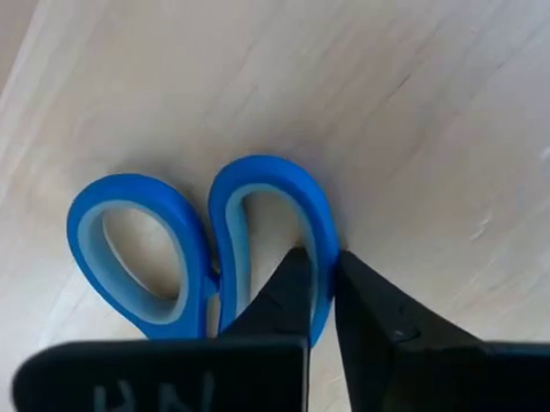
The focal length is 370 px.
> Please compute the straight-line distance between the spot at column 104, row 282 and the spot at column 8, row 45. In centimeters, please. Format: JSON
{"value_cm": 6}
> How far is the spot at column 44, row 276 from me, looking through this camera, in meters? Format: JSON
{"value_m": 0.12}
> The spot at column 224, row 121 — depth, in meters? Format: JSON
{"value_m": 0.09}
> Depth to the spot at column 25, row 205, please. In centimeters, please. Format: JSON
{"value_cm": 11}
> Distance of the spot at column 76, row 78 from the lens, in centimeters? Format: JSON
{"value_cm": 9}
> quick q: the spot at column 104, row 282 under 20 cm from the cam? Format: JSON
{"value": true}
